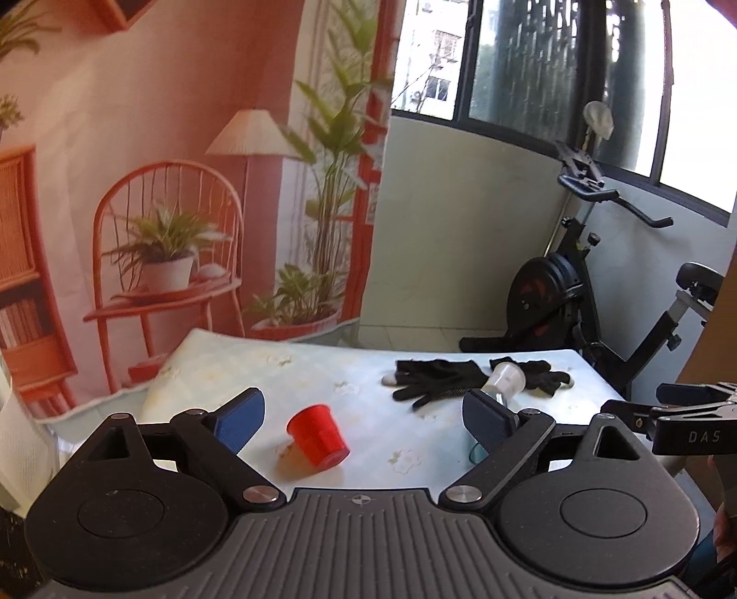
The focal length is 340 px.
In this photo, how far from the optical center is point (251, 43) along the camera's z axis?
24.73 inches

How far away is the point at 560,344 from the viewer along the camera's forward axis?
3.996 feet

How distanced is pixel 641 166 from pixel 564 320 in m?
0.93

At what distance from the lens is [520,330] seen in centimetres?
147.8

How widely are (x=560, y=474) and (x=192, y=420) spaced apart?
9.7cm

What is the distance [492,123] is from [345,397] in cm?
155.2

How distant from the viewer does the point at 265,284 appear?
101.6cm

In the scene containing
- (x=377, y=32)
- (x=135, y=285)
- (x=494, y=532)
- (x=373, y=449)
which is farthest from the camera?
(x=377, y=32)

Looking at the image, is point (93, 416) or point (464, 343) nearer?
point (93, 416)

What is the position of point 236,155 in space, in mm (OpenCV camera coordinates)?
(-319, -394, 764)

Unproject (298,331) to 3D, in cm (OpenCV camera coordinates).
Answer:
(-22.1, 6.8, 117.1)

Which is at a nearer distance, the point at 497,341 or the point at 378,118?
the point at 378,118

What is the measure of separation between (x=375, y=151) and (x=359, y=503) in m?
1.15

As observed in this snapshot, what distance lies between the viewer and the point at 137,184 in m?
0.63

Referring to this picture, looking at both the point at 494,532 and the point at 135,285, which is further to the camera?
the point at 135,285

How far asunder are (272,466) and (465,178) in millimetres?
1402

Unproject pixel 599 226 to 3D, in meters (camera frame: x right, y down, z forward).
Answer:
(1.100, -0.397, 1.301)

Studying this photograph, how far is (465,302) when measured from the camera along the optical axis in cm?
171.2

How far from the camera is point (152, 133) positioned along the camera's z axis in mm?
594

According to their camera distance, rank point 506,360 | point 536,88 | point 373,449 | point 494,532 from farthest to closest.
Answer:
point 536,88 > point 506,360 > point 373,449 > point 494,532

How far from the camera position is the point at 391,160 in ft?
4.33

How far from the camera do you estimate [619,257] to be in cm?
118.8

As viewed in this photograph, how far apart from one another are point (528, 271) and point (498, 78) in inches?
39.28
